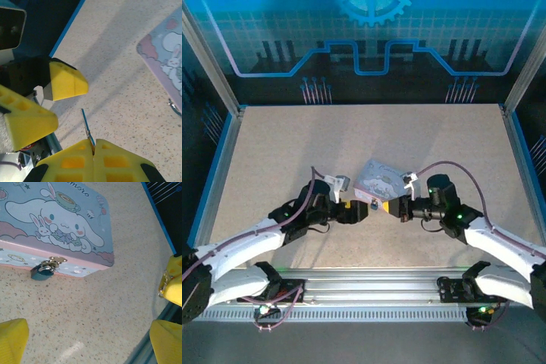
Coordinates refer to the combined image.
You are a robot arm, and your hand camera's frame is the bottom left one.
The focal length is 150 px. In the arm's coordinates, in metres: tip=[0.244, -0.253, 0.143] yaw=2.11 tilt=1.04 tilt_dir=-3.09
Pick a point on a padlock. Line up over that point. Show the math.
Padlock: pixel (42, 271)
Going straight down, the gripper lands at: (25, 330)
Error right in the picture ≈ 0.002 m
Error up in the picture ≈ 0.072 m
Picture right, in the arm's axes = (cos(yaw), sin(yaw)) = (cos(2.11), sin(2.11)) = (-0.513, 0.858)
Picture up, in the arm's axes = (-sin(yaw), cos(yaw)) = (-0.858, -0.513)
Move = error right * picture right + error up * picture up = 0.002 * (-0.513, 0.858) + 0.072 * (-0.858, -0.513) = (-0.063, -0.035) m
New position = tip + move = (0.244, -0.253) + (-0.063, -0.035) = (0.181, -0.288) m
Length of the move = sqrt((-0.063)^2 + (-0.035)^2) = 0.072 m
Lined up to begin with (within 0.02 m)? 0.072 >= 0.02, so no
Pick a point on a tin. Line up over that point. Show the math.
Tin: pixel (41, 216)
Going straight down, the gripper lands at: (25, 330)
Error right in the picture ≈ -0.025 m (measured in the arm's xy plane; from this camera angle, the point appears right of the landing spot)
Error up in the picture ≈ 0.116 m
Picture right, in the arm's axes = (cos(yaw), sin(yaw)) = (cos(2.11), sin(2.11)) = (-0.513, 0.858)
Picture up, in the arm's axes = (-sin(yaw), cos(yaw)) = (-0.858, -0.513)
Move = error right * picture right + error up * picture up = -0.025 * (-0.513, 0.858) + 0.116 * (-0.858, -0.513) = (-0.087, -0.081) m
New position = tip + move = (0.244, -0.253) + (-0.087, -0.081) = (0.157, -0.334) m
Length of the move = sqrt((-0.087)^2 + (-0.081)^2) = 0.119 m
Lined up to begin with (within 0.02 m)? 0.119 >= 0.02, so no
